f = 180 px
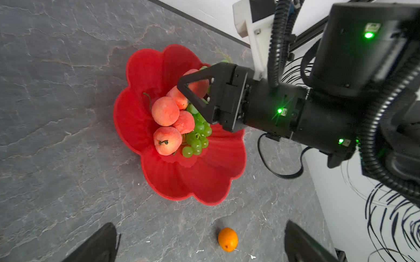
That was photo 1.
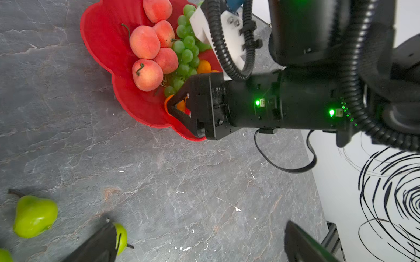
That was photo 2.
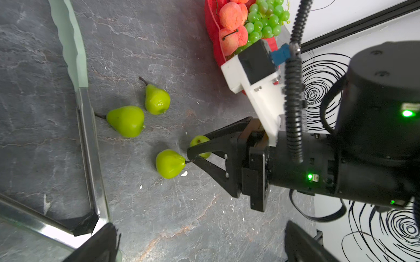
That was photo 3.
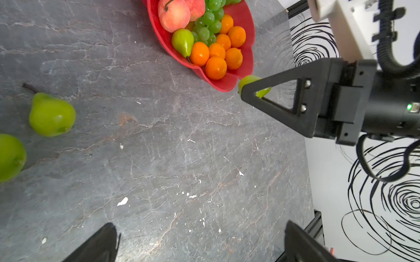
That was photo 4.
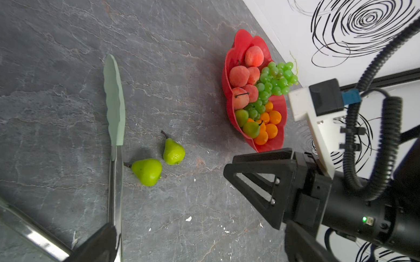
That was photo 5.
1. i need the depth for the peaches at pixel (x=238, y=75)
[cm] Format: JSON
{"estimate_cm": 36.6}
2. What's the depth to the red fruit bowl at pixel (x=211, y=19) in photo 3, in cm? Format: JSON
{"estimate_cm": 26.7}
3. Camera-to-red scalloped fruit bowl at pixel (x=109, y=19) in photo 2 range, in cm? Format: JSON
{"estimate_cm": 22.8}
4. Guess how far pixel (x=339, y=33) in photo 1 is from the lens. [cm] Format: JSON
{"estimate_cm": 13.8}
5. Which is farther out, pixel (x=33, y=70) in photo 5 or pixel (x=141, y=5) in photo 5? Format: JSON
{"estimate": "pixel (x=141, y=5) in photo 5"}
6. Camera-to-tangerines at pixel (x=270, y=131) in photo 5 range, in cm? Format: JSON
{"estimate_cm": 42.0}
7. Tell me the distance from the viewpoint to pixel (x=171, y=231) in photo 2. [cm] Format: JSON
{"estimate_cm": 25.4}
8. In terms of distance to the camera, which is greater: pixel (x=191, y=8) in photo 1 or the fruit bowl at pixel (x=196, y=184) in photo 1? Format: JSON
{"estimate": "pixel (x=191, y=8) in photo 1"}
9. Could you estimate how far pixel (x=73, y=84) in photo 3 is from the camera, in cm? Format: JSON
{"estimate_cm": 16.0}
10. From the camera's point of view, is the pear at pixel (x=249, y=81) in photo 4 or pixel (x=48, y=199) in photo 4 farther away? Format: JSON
{"estimate": "pear at pixel (x=249, y=81) in photo 4"}
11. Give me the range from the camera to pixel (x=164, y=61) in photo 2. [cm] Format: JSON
{"estimate_cm": 26.7}
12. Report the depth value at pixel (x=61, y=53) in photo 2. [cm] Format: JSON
{"estimate_cm": 20.9}
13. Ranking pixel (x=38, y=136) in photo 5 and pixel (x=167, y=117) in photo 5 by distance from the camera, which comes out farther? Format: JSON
{"estimate": "pixel (x=167, y=117) in photo 5"}
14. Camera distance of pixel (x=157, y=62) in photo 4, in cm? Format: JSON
{"estimate_cm": 23.9}
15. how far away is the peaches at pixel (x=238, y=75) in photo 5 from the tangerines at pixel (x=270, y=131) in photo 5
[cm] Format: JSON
{"estimate_cm": 14.2}
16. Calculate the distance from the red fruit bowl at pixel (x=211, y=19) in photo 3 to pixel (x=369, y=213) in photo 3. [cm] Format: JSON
{"estimate_cm": 76.6}
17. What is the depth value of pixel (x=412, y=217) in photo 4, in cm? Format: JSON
{"estimate_cm": 53.3}
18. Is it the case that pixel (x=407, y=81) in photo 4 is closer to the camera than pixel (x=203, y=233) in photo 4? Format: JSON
{"estimate": true}
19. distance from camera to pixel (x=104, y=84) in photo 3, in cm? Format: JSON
{"estimate_cm": 18.1}
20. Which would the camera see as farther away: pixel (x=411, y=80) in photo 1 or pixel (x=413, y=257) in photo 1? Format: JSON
{"estimate": "pixel (x=413, y=257) in photo 1"}
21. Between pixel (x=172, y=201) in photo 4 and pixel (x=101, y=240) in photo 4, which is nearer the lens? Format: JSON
{"estimate": "pixel (x=101, y=240) in photo 4"}
